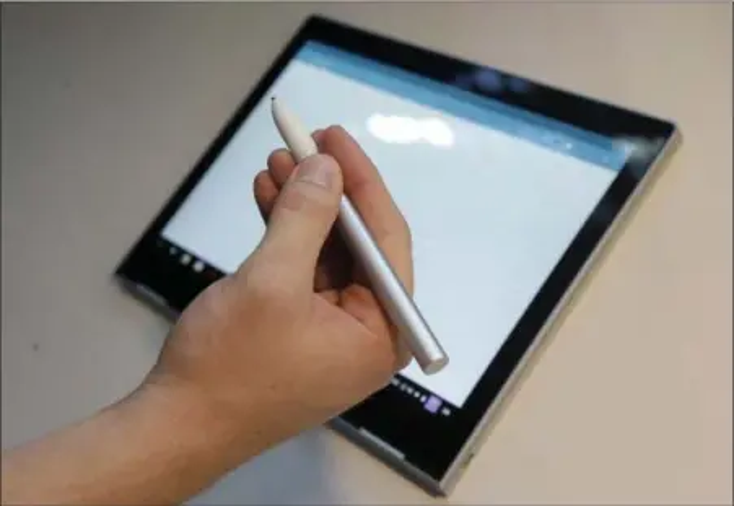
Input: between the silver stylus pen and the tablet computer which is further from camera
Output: The tablet computer
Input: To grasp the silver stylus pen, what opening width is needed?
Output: Approximately 0.4 inches
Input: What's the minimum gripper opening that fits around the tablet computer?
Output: Approximately 10.6 inches
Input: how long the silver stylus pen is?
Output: Approximately 6.2 inches
